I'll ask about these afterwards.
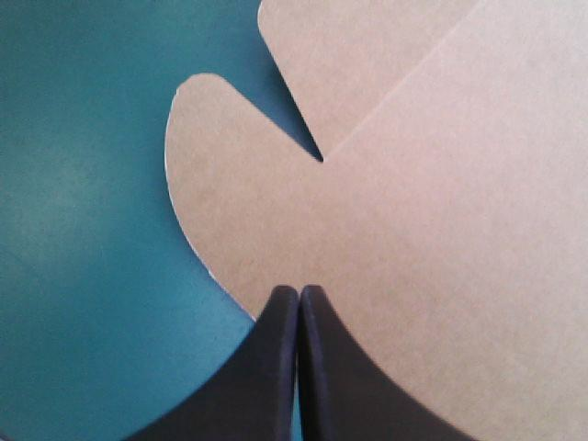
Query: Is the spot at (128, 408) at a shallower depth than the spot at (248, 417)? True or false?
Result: False
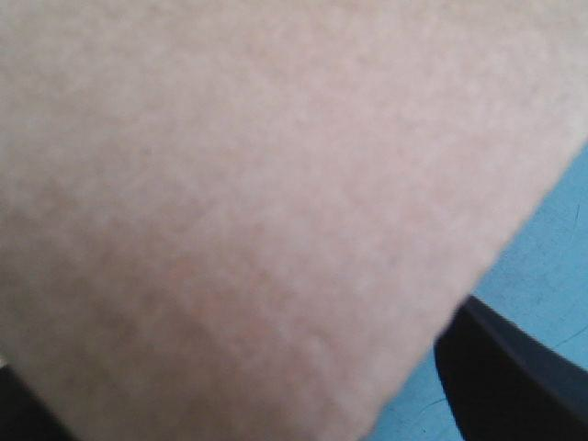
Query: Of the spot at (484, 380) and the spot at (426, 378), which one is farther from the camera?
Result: spot at (426, 378)
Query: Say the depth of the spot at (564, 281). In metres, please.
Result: 0.231
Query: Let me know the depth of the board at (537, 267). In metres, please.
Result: 0.233
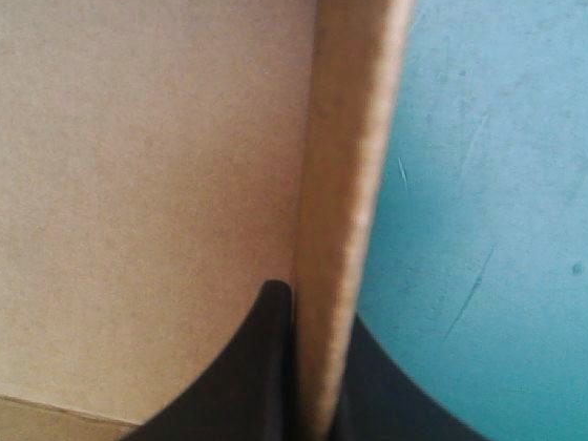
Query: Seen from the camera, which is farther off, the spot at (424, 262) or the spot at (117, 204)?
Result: spot at (424, 262)
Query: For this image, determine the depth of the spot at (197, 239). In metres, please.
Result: 0.177
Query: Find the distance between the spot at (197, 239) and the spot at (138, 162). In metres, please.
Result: 0.032
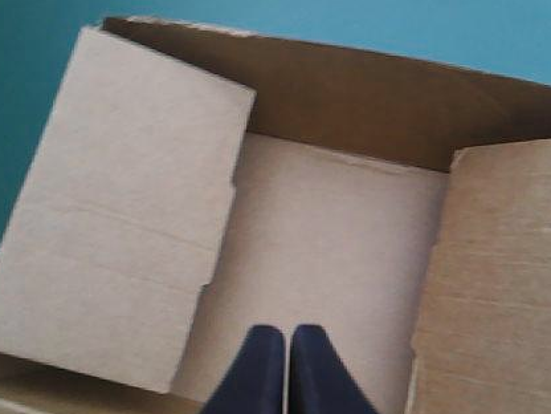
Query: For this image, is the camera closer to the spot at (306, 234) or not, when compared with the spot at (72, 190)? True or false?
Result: False
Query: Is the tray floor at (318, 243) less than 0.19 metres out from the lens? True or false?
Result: False
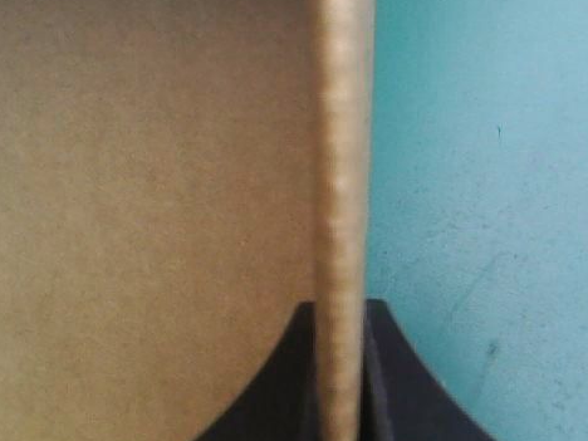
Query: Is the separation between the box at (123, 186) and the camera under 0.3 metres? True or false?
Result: True
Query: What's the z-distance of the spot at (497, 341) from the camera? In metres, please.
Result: 0.369
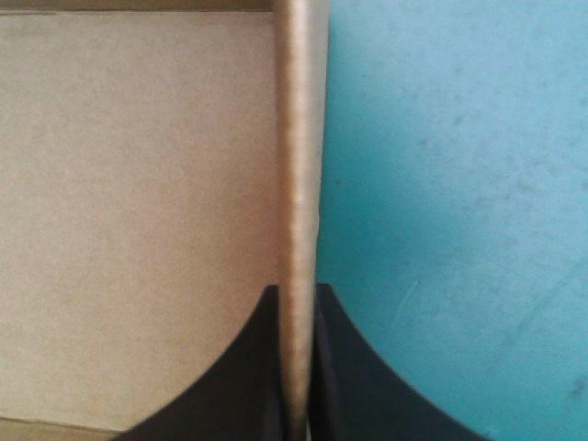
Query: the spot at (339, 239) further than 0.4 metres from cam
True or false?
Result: False
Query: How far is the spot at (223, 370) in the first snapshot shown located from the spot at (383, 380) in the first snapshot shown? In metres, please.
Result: 0.028
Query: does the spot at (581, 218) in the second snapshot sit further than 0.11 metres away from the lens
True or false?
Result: True
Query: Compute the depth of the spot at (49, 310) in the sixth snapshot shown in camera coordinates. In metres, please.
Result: 0.185
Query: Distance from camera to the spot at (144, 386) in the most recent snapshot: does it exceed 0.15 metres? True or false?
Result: True
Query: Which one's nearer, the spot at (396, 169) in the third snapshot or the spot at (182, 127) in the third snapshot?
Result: spot at (182, 127) in the third snapshot
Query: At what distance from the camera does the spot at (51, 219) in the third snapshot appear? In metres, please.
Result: 0.178
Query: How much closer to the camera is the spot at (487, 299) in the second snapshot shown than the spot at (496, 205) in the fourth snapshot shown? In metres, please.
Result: 0.103
